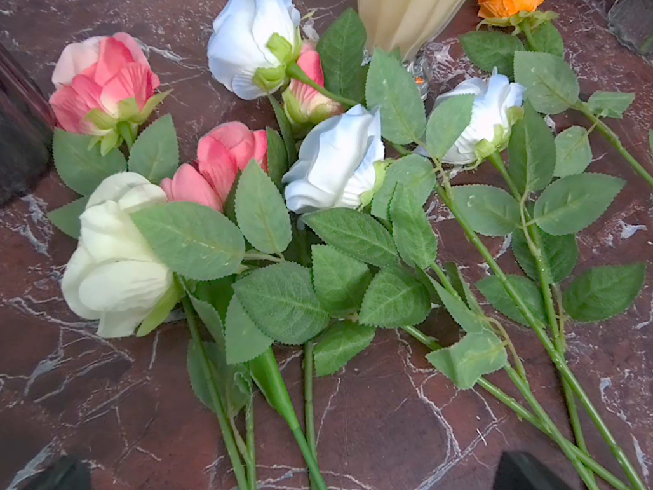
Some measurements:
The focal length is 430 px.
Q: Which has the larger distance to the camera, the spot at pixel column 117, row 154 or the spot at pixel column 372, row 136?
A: the spot at pixel column 117, row 154
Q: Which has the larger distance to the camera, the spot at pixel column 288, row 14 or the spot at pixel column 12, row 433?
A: the spot at pixel column 288, row 14
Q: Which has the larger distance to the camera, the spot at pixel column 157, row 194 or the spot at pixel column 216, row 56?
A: the spot at pixel column 216, row 56
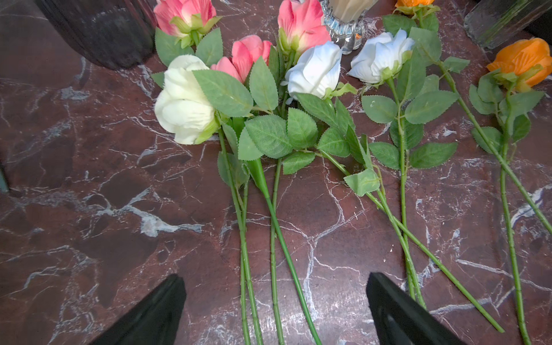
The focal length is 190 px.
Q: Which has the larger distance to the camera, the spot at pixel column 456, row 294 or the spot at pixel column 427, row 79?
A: the spot at pixel column 427, row 79
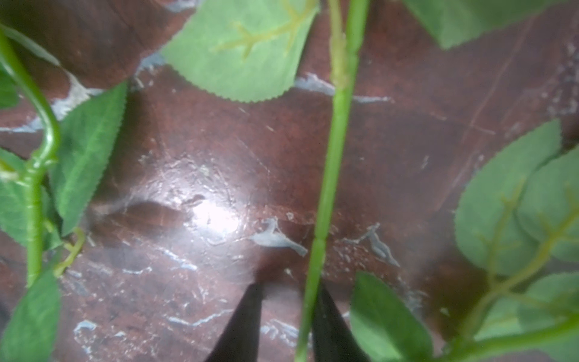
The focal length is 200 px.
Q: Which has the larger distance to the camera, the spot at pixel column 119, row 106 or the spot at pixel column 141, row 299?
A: the spot at pixel column 141, row 299
